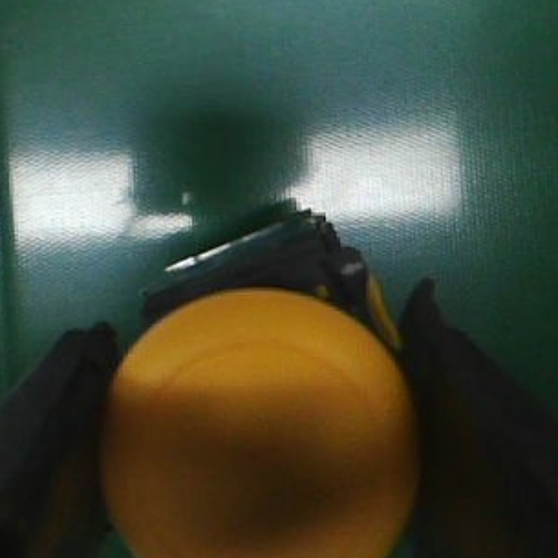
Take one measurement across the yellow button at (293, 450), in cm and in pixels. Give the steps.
Physical size ≈ 3.8 cm
Endpoints: (103, 450), (416, 450)
Apparent size = 416 − 103 = 313 px
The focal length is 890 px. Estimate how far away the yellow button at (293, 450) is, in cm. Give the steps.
Distance from the camera = focal length × physical size ÷ apparent size = 890 × 3.8 ÷ 313 = 10.8 cm
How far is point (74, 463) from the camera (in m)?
0.099
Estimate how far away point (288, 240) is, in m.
0.162
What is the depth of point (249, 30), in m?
0.206
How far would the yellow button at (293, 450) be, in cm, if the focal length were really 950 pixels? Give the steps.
Distance from the camera = focal length × physical size ÷ apparent size = 950 × 3.8 ÷ 313 = 11.5 cm
